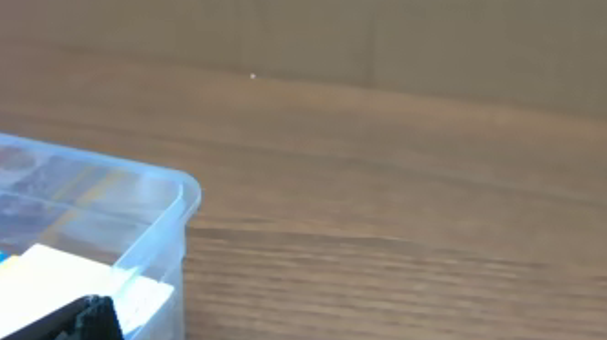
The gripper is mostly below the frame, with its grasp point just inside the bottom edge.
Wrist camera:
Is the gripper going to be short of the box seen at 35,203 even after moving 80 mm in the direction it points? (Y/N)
Y
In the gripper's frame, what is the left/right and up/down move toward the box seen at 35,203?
7.4 in left / 4.0 in down
